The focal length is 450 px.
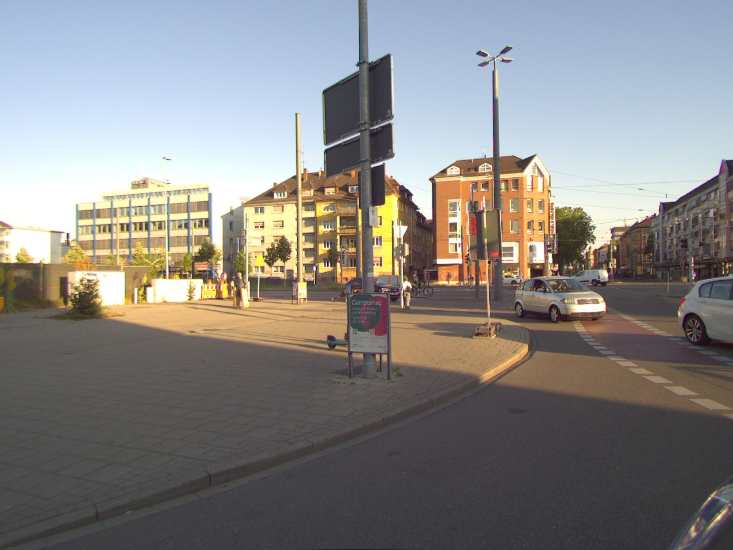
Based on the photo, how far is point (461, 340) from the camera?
34.2 ft

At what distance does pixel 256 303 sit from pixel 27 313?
10.2m

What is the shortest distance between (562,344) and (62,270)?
25.4m

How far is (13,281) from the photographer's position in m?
19.6

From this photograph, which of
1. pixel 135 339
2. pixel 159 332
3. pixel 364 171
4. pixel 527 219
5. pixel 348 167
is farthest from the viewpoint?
pixel 527 219

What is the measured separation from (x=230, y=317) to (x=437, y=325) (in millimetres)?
8584

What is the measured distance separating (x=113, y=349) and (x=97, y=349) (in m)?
0.44

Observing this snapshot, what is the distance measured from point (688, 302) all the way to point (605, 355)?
125 inches

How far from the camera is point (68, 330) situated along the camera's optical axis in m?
13.6

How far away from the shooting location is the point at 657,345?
948cm

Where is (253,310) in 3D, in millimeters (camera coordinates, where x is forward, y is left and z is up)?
(21269, 5308, -1575)

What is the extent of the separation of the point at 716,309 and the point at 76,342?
14.5 m

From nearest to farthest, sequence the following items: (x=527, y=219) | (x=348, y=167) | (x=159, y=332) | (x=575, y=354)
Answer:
(x=348, y=167) < (x=575, y=354) < (x=159, y=332) < (x=527, y=219)

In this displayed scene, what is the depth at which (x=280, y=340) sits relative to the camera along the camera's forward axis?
11128 millimetres

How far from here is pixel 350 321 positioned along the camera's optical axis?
6.94 meters

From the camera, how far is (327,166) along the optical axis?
8.05 m

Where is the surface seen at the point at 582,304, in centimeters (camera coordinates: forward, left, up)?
(1473, -693, -91)

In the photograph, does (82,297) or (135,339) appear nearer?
(135,339)

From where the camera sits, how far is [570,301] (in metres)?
14.8

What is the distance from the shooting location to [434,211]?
75.0 m

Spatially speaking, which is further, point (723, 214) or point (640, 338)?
point (723, 214)

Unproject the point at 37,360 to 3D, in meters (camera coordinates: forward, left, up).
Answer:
(8.99, 6.55, -1.62)

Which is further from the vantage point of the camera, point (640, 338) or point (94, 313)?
point (94, 313)
